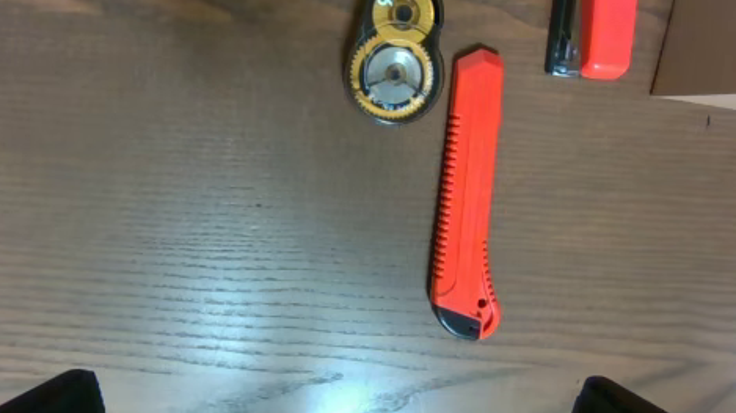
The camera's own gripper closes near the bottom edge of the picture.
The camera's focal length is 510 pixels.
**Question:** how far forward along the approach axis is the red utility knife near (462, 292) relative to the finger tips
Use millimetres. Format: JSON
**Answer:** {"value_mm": 151}

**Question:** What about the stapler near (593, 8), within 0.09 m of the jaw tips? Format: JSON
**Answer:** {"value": false}

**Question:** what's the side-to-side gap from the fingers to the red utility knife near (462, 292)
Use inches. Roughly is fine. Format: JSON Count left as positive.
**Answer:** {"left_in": -3}

